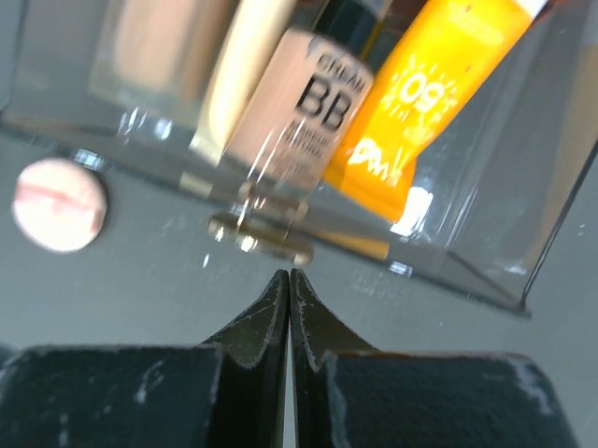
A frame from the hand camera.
Looking through the camera, the spot at (349,135) is about 14 centimetres away.
Looking through the camera, the spot at (271,434) is about 7 centimetres away.
Looking through the camera, the spot at (348,270) is about 24 centimetres away.
Looking through the camera, the spot at (297,138) is about 12 centimetres away.
Looking through the camera, the spot at (370,287) is about 24 centimetres away.
Looking through the camera, the spot at (405,77) is about 14 centimetres away.
